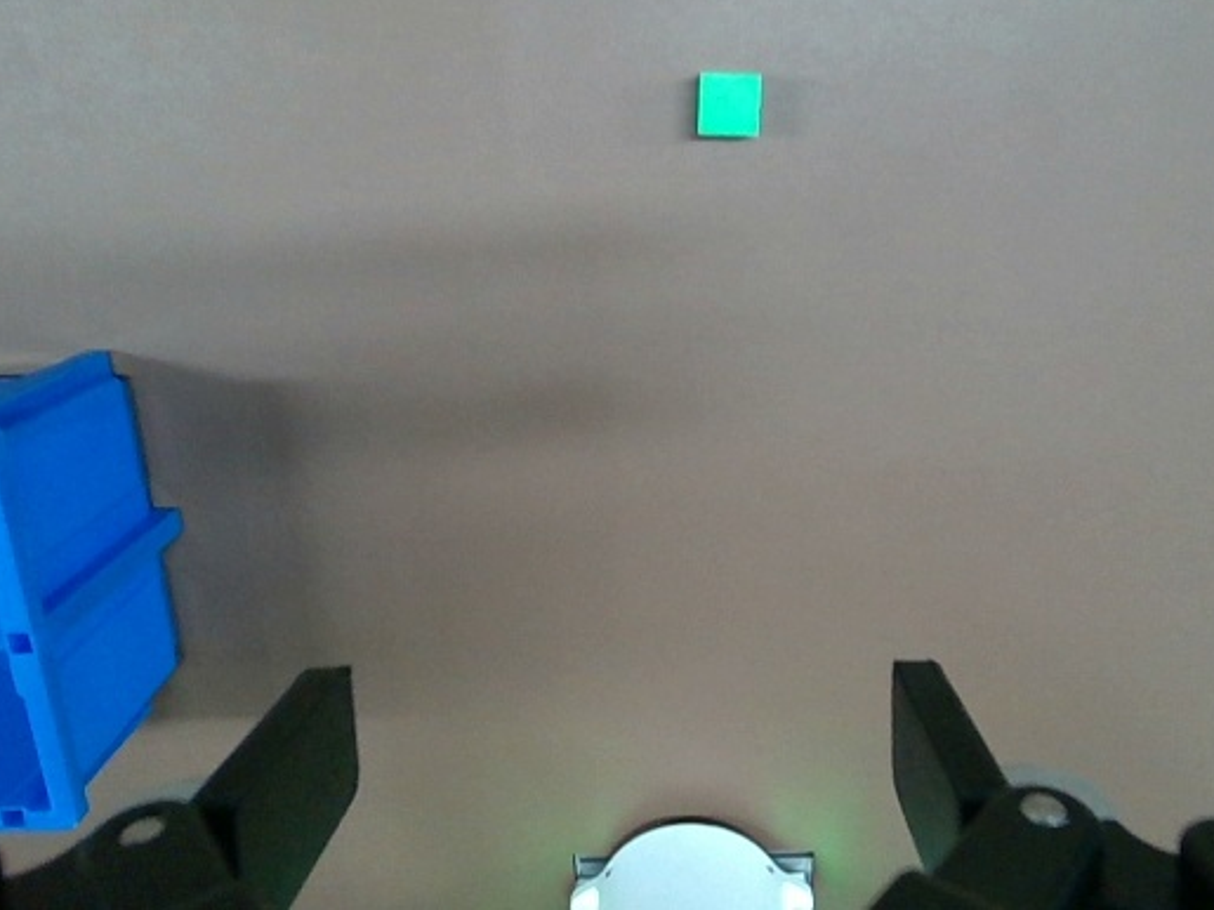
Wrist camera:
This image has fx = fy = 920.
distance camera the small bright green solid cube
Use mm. 529
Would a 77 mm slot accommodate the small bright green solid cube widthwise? Yes
